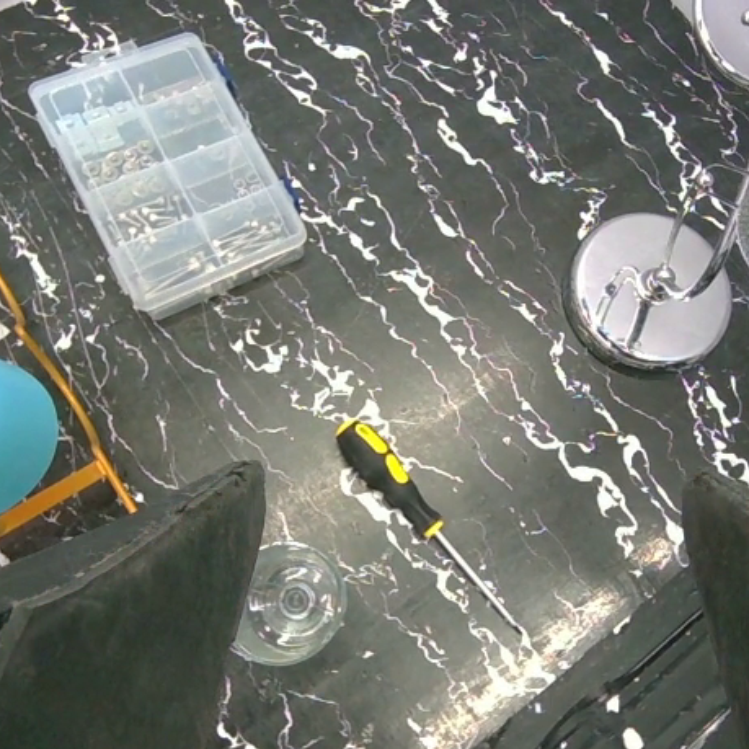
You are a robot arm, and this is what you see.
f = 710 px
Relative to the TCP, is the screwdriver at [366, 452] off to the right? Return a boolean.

false

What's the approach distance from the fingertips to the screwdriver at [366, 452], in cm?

21.4 cm in the pointing direction.

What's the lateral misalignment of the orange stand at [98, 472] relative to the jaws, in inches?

9.7 in left, approximately.

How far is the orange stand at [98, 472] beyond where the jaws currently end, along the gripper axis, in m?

Something like 0.172 m.

